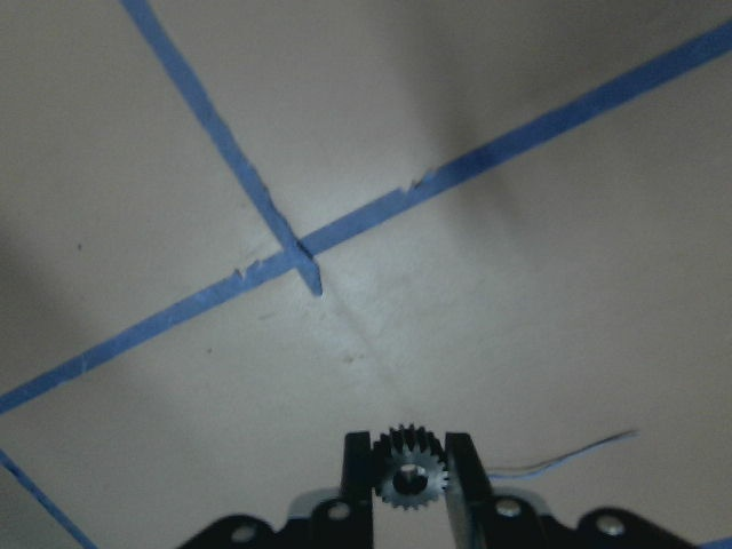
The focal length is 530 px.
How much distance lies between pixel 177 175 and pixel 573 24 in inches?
6.54

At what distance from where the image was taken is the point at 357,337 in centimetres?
25.0

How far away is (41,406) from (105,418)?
0.126 ft

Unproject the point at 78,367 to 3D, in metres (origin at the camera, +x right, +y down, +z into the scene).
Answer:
(-0.156, 0.051, 0.280)

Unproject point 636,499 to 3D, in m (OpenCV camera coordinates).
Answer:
(0.135, 0.117, 0.269)

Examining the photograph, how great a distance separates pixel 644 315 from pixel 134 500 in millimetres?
301

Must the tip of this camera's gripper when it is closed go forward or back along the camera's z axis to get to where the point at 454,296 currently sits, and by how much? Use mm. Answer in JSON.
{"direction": "forward", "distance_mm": 75}

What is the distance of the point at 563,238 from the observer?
21.7 centimetres

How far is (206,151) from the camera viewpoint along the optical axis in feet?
0.725

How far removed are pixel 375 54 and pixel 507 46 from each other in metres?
0.048

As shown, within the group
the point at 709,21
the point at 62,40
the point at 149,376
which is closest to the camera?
the point at 709,21

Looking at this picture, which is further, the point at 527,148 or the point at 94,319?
the point at 94,319

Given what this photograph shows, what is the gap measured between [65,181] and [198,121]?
2.81 inches

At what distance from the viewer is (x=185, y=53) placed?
20.5cm

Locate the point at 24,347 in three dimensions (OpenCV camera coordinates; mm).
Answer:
(-184, 40, 279)

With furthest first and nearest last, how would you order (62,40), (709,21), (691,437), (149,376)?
(149,376) → (691,437) → (62,40) → (709,21)

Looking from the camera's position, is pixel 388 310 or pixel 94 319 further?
pixel 94 319

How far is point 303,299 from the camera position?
9.63 inches

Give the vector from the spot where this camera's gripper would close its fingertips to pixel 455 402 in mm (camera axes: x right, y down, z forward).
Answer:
(30, 4, 98)

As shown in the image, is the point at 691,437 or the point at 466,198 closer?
the point at 466,198

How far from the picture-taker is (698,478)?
25.9 centimetres

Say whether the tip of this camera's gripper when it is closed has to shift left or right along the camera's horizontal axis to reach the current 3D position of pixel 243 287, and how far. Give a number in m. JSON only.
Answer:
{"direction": "left", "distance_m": 0.071}

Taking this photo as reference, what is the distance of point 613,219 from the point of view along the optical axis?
0.211 meters

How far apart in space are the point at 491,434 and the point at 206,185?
180 millimetres

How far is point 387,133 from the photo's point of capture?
209mm

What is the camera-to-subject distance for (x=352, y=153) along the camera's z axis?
8.41 inches

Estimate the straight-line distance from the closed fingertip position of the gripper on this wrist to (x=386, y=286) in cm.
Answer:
9.4
